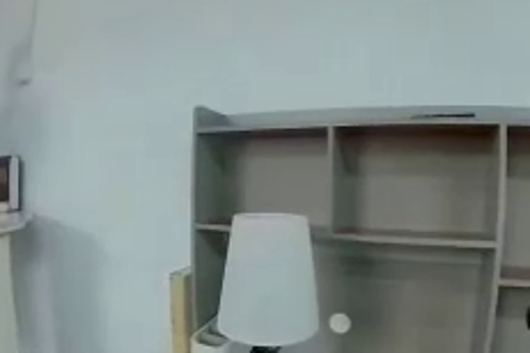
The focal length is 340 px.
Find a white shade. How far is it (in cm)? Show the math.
Location: (269, 289)
Edges: (267, 214), (267, 347)
Size in the image = 347 - 214 = 133 px
Physical size ≈ 18.8 cm
Depth = focal length · physical size / size in the image = 340 · 18.8 / 133 = 48.1 cm
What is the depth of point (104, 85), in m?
1.042
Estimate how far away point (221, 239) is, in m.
0.874
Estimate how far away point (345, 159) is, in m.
0.761
